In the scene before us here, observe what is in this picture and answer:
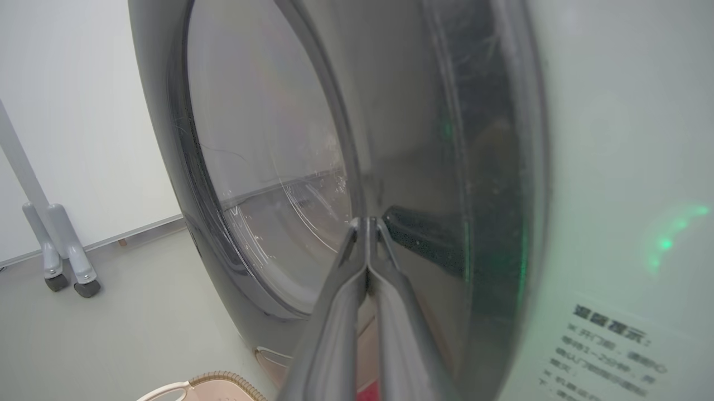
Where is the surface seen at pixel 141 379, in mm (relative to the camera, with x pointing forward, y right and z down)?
(557, -454, 338)

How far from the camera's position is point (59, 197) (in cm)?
75.1

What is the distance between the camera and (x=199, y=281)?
32.44 inches

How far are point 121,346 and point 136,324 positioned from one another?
0.236 feet

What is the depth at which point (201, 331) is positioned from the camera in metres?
0.68

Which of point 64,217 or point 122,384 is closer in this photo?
point 122,384

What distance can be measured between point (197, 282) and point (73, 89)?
617 mm

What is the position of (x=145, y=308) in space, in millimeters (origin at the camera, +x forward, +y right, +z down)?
(743, -586, 247)

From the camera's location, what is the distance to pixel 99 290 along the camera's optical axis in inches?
31.39

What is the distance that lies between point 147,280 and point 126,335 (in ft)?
0.68

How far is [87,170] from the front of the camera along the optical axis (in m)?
0.76

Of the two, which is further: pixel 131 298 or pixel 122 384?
pixel 131 298

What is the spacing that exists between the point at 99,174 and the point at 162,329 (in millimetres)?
494

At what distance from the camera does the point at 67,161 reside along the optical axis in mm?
735

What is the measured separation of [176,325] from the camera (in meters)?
0.69

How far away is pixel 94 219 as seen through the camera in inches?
32.19

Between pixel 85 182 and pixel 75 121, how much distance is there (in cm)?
17.2

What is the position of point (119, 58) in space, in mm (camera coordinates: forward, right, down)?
(741, -669, -458)

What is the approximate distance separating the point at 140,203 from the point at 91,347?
43.4 cm

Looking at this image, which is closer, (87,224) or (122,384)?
(122,384)

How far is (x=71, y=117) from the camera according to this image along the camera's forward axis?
70.3 centimetres
